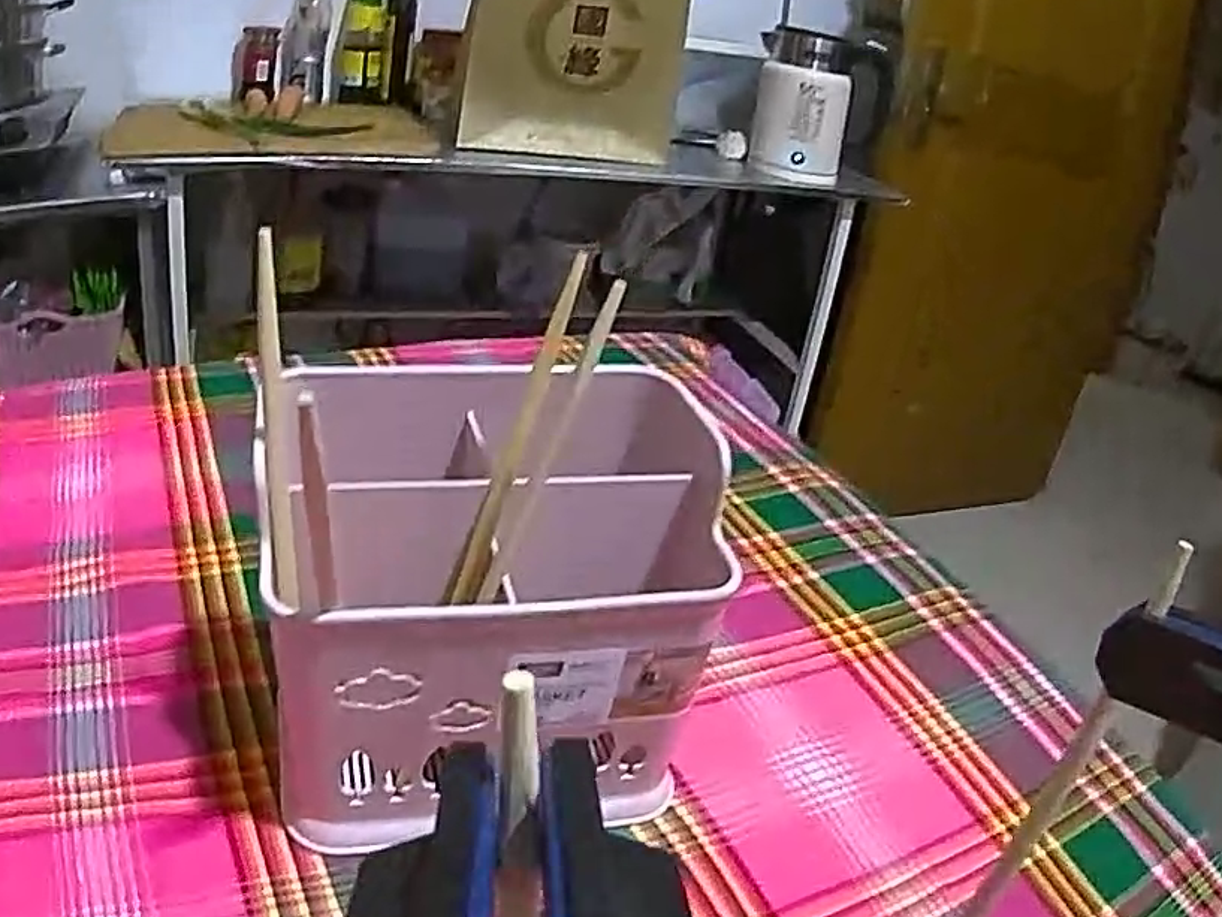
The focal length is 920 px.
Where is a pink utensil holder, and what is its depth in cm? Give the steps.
Pixel: (404, 666)
Edge pixels: (267, 611), (724, 606)
Size in pixels = √((724 − 267)² + (611 − 606)²) = 457 px
Physical size ≈ 13.5 cm
Distance = focal length × physical size ÷ size in pixels = 920 × 13.5 ÷ 457 = 27.2 cm
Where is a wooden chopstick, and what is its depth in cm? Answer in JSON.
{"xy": [512, 524], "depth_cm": 29.5}
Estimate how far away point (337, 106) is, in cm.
128.6
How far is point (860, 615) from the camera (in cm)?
44.6
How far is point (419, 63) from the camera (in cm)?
138.3
